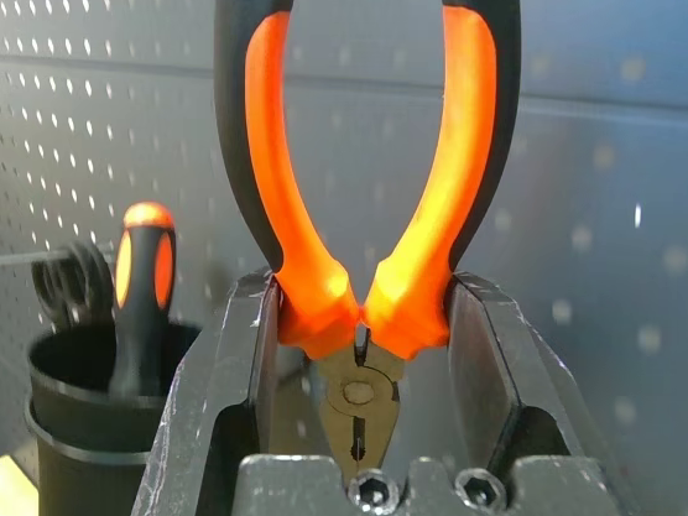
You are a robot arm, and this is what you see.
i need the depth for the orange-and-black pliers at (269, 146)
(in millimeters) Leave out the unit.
106
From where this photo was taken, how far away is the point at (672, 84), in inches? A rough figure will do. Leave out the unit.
5
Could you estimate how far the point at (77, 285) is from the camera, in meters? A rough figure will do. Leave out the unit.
0.28
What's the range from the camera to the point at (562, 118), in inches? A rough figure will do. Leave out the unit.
6
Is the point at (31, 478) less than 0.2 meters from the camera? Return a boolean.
False
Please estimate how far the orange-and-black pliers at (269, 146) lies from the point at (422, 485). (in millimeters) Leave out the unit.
73
